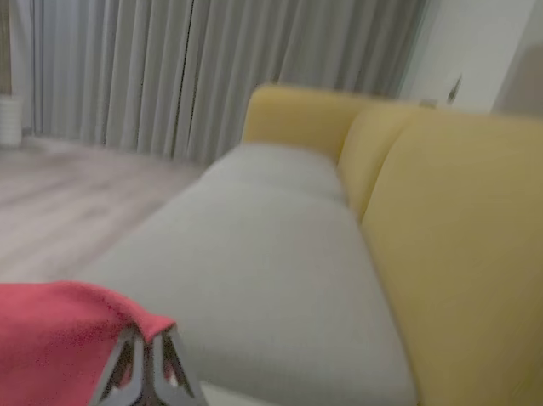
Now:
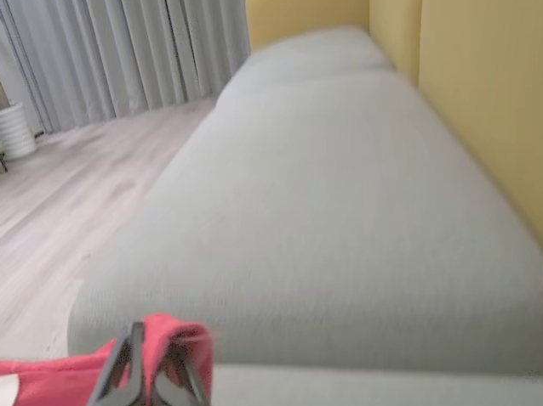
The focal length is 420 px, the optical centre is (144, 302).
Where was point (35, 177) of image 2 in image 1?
[12, 170]
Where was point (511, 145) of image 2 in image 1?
[410, 291]
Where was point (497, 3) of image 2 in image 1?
[431, 191]
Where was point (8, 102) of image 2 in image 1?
[10, 92]
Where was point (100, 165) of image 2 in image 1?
[79, 183]
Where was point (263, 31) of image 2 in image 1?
[257, 129]
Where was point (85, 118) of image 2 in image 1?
[76, 135]
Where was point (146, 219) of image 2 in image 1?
[136, 249]
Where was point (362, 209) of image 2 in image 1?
[302, 299]
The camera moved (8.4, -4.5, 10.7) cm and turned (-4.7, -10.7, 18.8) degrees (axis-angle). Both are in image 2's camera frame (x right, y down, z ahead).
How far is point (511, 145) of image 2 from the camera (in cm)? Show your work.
Match in image 1: (410, 291)
Lens distortion: too large to triangulate
Estimated depth ≈ 53.7 cm
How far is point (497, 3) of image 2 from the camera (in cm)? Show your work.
Match in image 1: (431, 191)
Lens distortion: too large to triangulate
Estimated depth ≈ 56.9 cm
